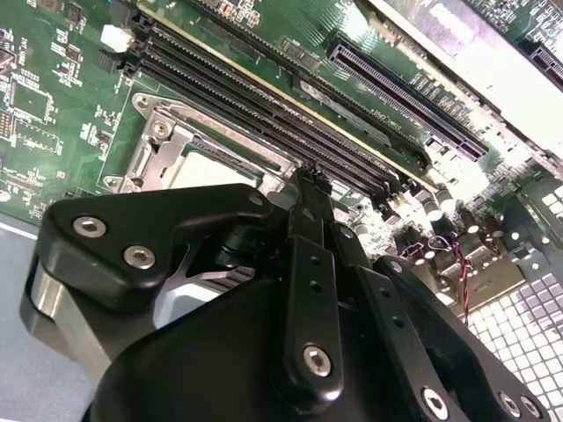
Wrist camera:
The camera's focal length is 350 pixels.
Q1. What's the distance between the point at (262,59) and the point at (402,104) (centimeters)? A rough figure will do.
A1. Approximately 6 cm.

Q2. Quick one: depth of the point at (402,104) (centimeters)? A rough figure will do.
A2. Approximately 15 cm.

Q3. How far off is the point at (262,59) from whoever took this picture (centimeters)? A rough figure will do.
A3. Approximately 13 cm.

Q4. So how far away from us is the point at (537,167) in this picture (centimeters)? A rough figure will do.
A4. Approximately 18 cm.

Q5. Not the pixel distance, the real one: how far is the point at (222,236) from the point at (537,167) (centimeters)? A rough figure will do.
A5. Approximately 17 cm.

